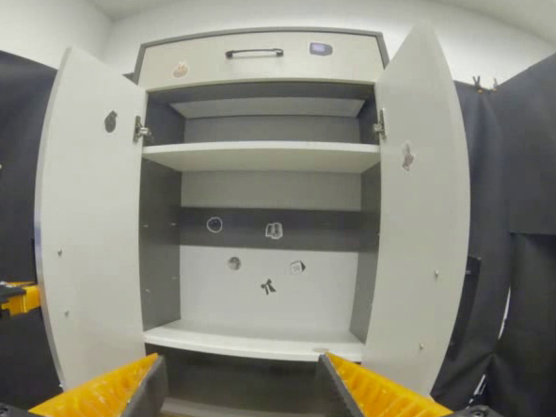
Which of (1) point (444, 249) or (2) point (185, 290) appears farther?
(2) point (185, 290)

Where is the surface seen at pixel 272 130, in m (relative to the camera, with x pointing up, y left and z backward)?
(0.224, 0.010, -0.737)

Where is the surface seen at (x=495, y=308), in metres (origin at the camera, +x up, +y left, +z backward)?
(-0.465, -1.028, -1.055)

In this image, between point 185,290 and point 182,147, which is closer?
point 182,147

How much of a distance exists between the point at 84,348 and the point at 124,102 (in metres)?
0.438

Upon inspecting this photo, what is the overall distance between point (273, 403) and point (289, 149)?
54.4 centimetres

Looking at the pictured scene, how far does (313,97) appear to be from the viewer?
1.817 feet

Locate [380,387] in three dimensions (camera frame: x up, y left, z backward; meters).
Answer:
(-0.078, -0.044, -0.095)

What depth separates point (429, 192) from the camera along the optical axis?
28.2cm

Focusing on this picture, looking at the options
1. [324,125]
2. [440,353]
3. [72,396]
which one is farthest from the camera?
[324,125]

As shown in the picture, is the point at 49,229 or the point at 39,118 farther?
the point at 39,118

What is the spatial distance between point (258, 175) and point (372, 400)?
71.3 centimetres

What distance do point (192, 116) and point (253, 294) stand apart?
551 millimetres

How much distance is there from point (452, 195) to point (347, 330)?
23.46 inches

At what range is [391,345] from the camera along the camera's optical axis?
1.078 feet

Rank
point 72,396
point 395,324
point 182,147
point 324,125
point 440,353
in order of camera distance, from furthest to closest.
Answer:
point 324,125 > point 182,147 > point 395,324 > point 440,353 > point 72,396

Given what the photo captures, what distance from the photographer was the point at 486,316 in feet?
3.467

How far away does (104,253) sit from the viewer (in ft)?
1.282

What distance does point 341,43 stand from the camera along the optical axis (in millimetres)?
481

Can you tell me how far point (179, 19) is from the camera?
162.9cm

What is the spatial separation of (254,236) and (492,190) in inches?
44.50

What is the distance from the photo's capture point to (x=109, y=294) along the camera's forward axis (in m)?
0.399

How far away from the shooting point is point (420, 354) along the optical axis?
24.2 cm
